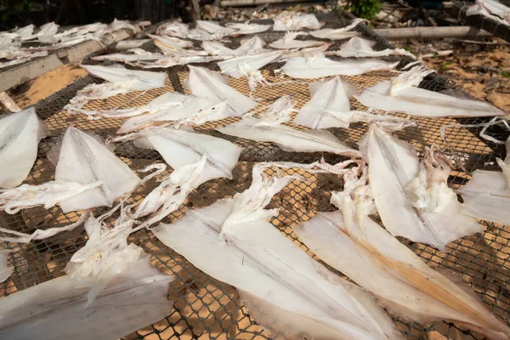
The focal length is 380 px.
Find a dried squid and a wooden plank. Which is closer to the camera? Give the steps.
Dried squid: at (421, 99), depth ~ 69.4 cm
Wooden plank: at (431, 32), depth ~ 116.3 cm
Depths: 69.4 < 116.3
Closer to the camera: dried squid
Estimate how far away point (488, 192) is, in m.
0.523
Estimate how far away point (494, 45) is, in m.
1.356
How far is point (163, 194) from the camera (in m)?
0.547
